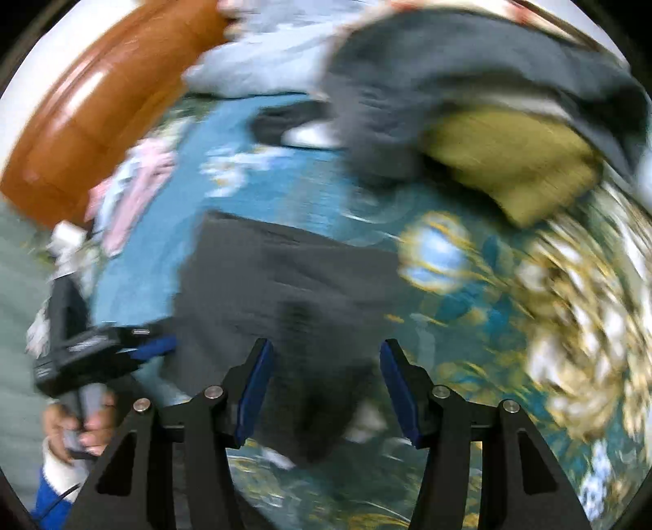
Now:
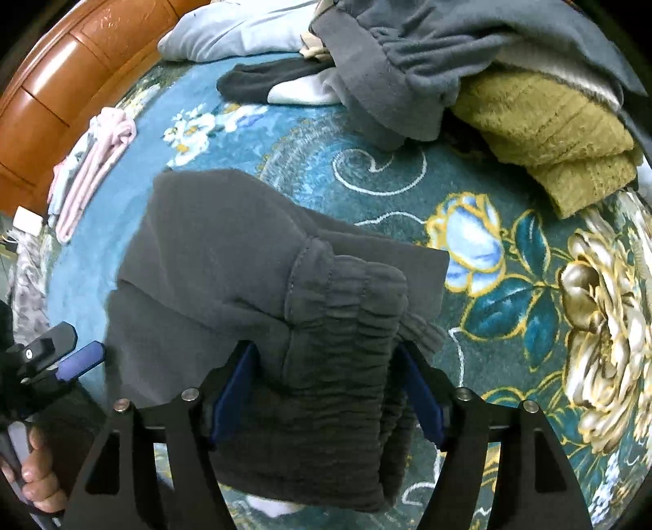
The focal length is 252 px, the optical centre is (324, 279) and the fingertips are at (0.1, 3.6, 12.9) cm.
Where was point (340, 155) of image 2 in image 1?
[343, 192]
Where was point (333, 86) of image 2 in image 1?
[339, 132]
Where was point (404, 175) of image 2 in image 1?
[391, 205]
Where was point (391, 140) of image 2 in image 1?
[377, 179]
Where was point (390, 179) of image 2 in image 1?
[379, 209]
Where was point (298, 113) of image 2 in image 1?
[312, 156]
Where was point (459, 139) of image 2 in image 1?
[432, 171]
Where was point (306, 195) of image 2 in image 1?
[318, 223]
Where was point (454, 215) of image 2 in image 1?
[428, 233]
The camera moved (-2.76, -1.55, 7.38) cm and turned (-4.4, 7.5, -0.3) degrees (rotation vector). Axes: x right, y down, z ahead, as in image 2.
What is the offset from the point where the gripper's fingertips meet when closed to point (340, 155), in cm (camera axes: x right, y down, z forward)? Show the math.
In image 1: (343, 192)
Lens distortion: small
With the camera's turn undone = (343, 192) rotated by (4.4, -7.5, 0.3) degrees = (311, 170)
Disparity in x = 311 - 340 = -29 px
Pixels from centre = 311 - 324 = -13 px
Depth = (focal length * move right - pixels from centre * move ahead) / disparity = (252 * (-2.76) - (-13) * 7.38) / (-29) = (-695.52 - (-95.94)) / (-29) = -599.58 / (-29) = 20.7 cm
Right of the camera ≈ 1.5 cm
Down from the camera ≈ -11.1 cm
From the fingertips = (right, down, depth) - fingertips = (1.5, -11.1, 20.7) - (0.1, 3.6, 12.9) = (1.4, -14.7, 7.8) cm
Between the fingers? no
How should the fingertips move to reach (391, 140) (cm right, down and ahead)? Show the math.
In image 1: (377, 179)
Lens distortion: too large to triangulate
Depth ≈ 17.8 cm
Right of the camera ≈ 5.5 cm
Down from the camera ≈ -11.4 cm
From the fingertips = (right, down, depth) - fingertips = (5.5, -11.4, 17.8) - (0.1, 3.6, 12.9) = (5.4, -15.0, 4.9) cm
Between the fingers? no
